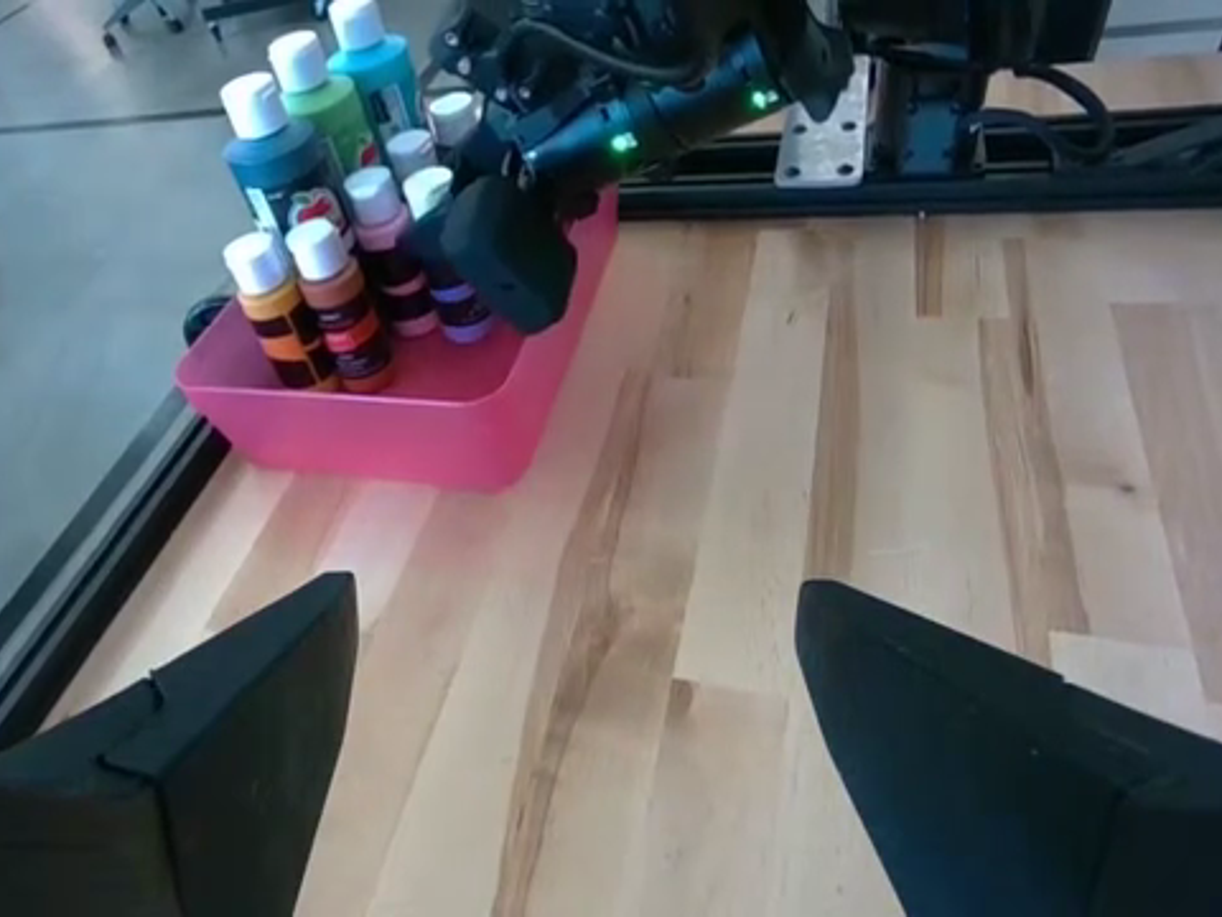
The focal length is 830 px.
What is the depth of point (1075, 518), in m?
0.331
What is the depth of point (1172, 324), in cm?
38.7
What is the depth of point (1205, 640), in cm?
28.8
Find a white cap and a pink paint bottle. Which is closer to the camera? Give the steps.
White cap: pixel (255, 110), depth ≈ 40.5 cm
Pink paint bottle: pixel (398, 278), depth ≈ 47.5 cm
Comparison: 40.5 < 47.5
Closer to the camera: white cap
